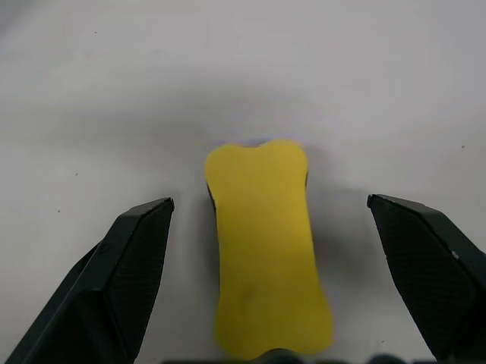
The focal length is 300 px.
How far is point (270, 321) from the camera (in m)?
0.086
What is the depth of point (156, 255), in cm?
8.5
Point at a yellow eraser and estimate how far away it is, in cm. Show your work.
Pixel: (272, 305)
Edges: (219, 253), (312, 245)
Size in the image = √((312 − 219)² + (253 − 245)²) = 93 px
Real size ≈ 3.0 cm
Depth = focal length × real size / size in the image = 300 × 3.0 / 93 = 9.7 cm
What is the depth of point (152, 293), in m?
0.082
